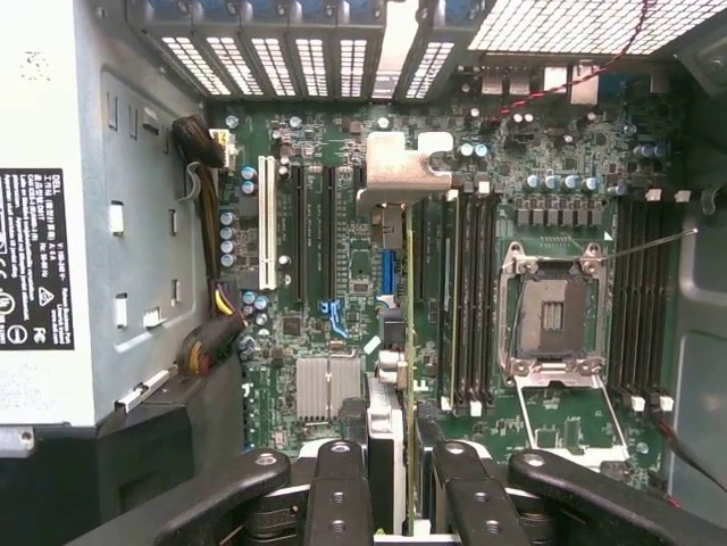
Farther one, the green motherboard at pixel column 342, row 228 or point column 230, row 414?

the green motherboard at pixel column 342, row 228

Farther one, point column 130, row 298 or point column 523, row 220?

point column 523, row 220

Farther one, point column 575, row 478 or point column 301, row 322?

point column 301, row 322

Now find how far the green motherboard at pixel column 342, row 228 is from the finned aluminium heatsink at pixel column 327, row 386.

approx. 0.11 meters

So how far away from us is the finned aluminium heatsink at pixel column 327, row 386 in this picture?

approx. 0.31 meters

